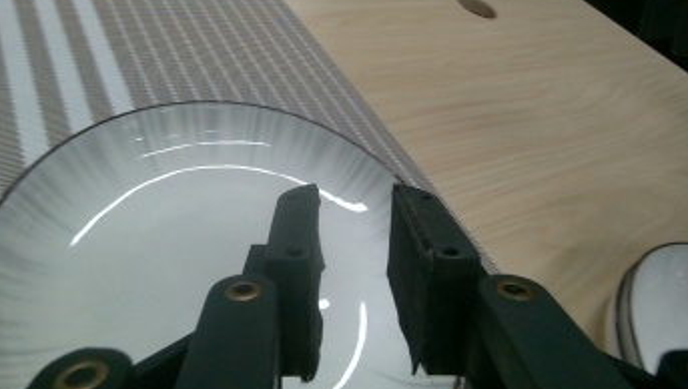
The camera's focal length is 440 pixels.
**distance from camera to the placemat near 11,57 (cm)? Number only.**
23

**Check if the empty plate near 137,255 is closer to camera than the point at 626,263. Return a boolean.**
true

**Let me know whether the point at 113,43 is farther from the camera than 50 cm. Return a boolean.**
false

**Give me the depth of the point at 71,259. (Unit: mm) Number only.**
161

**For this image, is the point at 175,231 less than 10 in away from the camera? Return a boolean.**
true

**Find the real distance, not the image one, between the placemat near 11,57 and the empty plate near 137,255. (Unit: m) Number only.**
0.15

